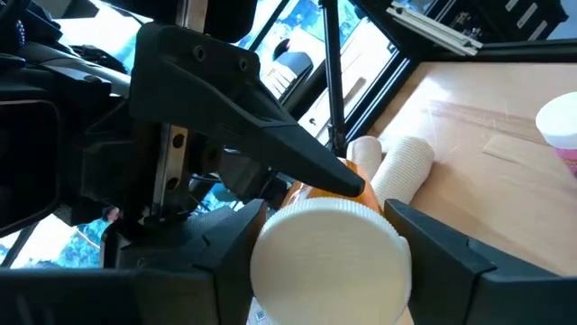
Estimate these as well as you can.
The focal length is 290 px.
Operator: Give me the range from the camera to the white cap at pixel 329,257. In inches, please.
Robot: Approximately 3.2 inches.
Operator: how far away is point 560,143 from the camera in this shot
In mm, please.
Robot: Looks like 204 millimetres.
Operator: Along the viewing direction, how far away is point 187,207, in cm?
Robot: Roughly 14.5 centimetres.
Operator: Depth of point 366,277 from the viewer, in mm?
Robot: 81 millimetres.
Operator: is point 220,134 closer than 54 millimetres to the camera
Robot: nope
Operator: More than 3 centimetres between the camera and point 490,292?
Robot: yep
